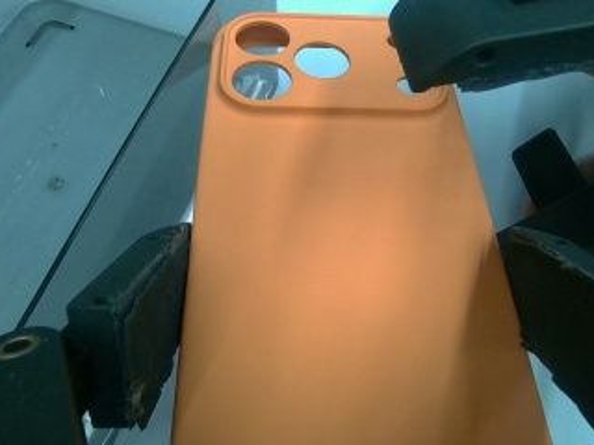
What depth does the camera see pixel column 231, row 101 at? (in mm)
Pixel column 231, row 101 sits about 98mm away.

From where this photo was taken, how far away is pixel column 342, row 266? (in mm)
About 83mm.

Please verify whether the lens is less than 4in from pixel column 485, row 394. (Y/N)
Y

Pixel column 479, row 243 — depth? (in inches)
About 3.5in from the camera.

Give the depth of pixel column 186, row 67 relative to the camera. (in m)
0.112m from the camera.

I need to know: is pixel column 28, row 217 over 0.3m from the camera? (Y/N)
N

